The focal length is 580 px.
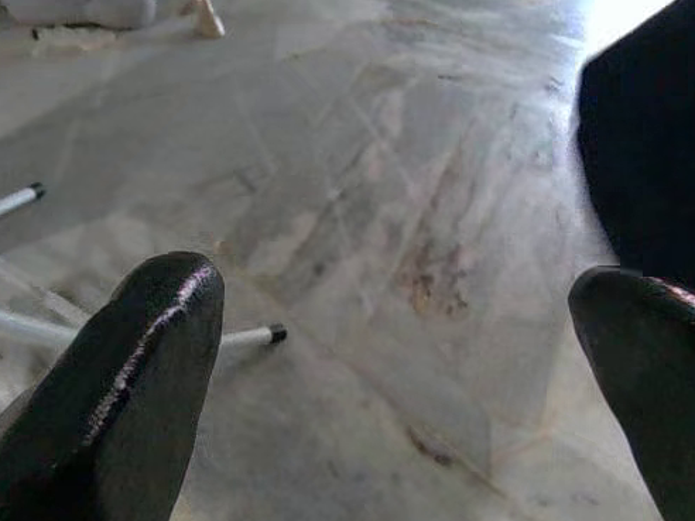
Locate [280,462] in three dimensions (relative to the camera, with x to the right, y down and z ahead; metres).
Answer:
(-0.090, 0.275, 0.796)

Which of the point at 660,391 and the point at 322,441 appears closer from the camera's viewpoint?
the point at 660,391

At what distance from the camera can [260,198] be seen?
1.114 meters

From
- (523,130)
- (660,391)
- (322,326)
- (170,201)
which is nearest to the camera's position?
(660,391)

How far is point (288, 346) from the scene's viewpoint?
907mm

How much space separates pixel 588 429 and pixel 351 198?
1.935ft

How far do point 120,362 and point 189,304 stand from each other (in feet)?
0.060

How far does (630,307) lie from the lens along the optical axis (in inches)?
3.34

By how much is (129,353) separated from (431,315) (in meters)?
0.915

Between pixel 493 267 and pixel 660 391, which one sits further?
pixel 493 267

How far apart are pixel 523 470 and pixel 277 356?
397 millimetres

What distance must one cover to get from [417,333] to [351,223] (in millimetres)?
263

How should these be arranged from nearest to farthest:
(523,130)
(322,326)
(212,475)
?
(212,475)
(322,326)
(523,130)

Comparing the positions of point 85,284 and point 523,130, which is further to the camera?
point 523,130

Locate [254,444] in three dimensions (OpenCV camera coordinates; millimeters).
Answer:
(-127, 254, 810)

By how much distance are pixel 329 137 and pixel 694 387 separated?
121.9 cm

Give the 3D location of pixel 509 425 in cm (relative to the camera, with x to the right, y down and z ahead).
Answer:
(24.3, 24.7, 85.2)

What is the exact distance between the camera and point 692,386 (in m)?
0.071

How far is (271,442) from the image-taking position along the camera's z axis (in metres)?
0.812

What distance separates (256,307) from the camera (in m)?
0.949

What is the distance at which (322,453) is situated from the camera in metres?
0.808

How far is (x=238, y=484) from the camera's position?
77.3cm

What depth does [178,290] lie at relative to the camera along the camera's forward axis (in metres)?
0.085
